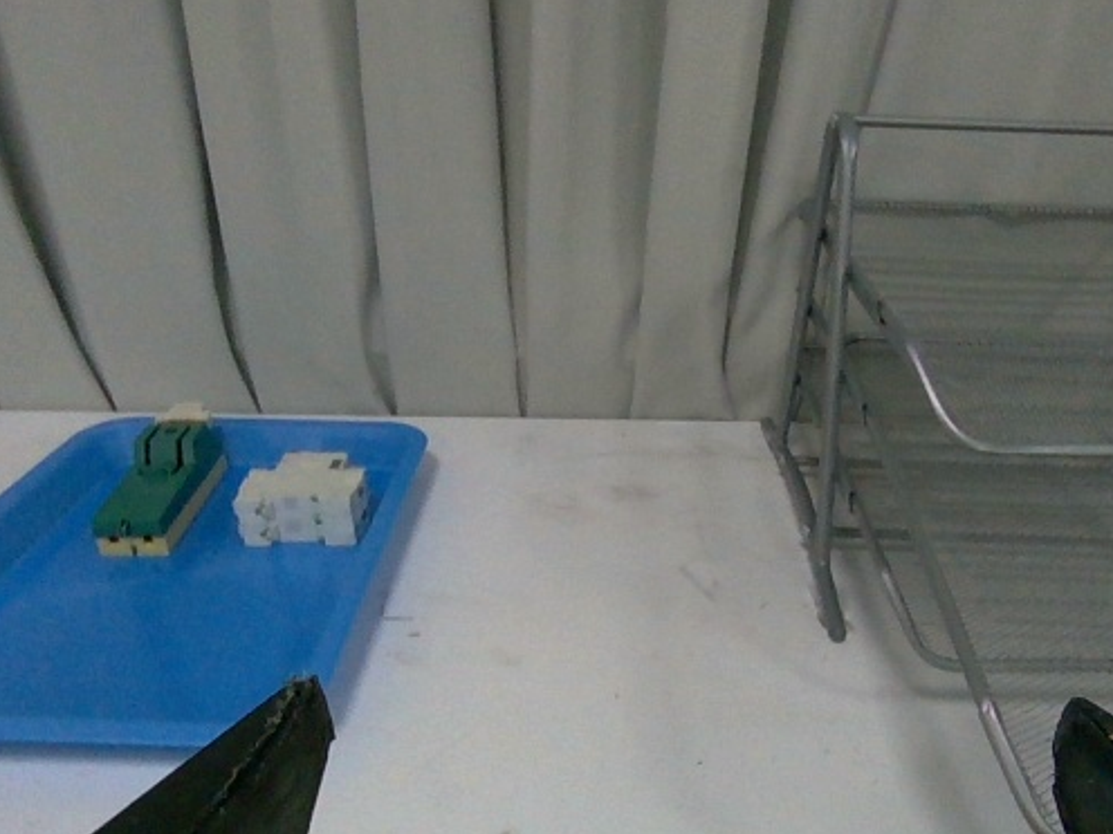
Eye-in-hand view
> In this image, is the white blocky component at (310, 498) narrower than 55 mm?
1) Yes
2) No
2)
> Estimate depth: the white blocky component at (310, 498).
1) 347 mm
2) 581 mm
2)
